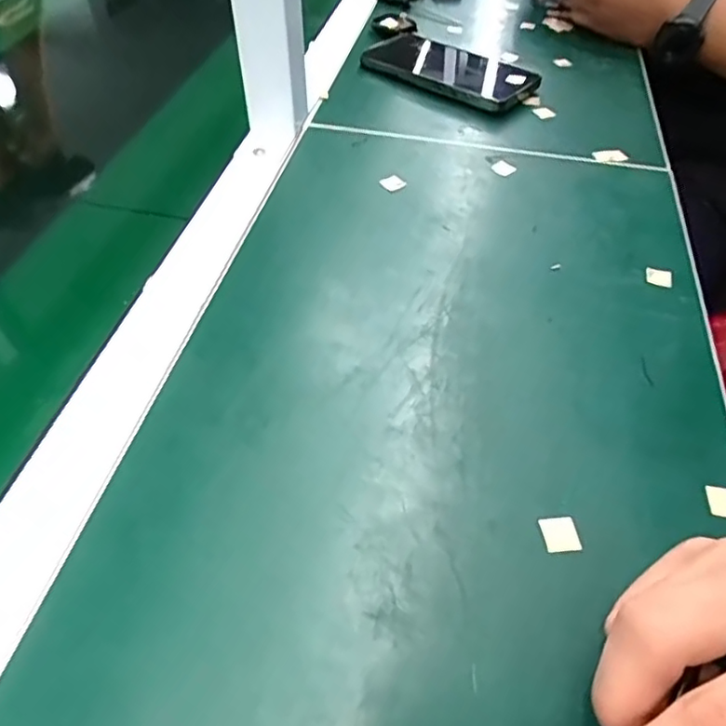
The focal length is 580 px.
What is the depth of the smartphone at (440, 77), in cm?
55.9
